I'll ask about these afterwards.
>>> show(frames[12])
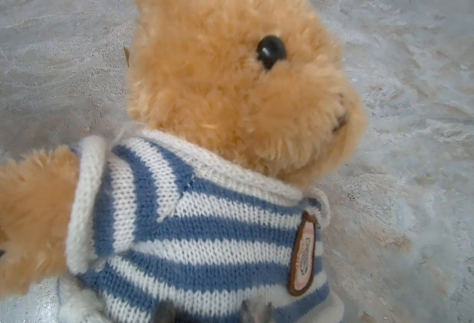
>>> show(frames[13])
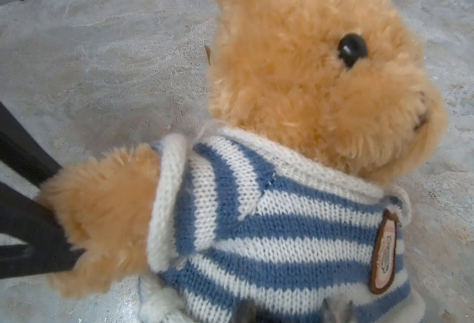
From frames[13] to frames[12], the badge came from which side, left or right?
Right.
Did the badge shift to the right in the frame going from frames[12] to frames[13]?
Yes.
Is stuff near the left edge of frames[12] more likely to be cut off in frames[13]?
No.
